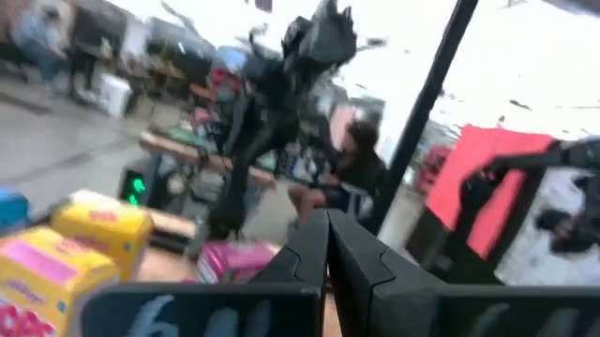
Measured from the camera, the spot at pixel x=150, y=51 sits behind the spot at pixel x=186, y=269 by 4.38 metres.
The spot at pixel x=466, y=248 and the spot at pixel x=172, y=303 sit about 3.19 metres from each other.
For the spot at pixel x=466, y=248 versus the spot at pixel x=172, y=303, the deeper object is the spot at pixel x=466, y=248.
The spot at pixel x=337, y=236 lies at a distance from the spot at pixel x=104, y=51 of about 6.19 metres.
